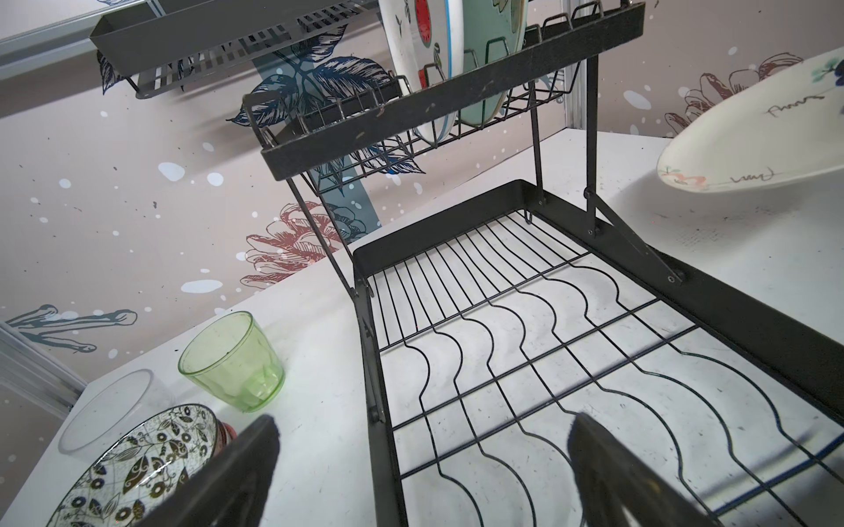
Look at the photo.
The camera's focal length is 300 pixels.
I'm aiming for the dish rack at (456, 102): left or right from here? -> Right
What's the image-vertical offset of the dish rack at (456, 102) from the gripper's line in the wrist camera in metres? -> Up 0.09 m
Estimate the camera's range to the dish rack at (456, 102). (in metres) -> 0.19 m
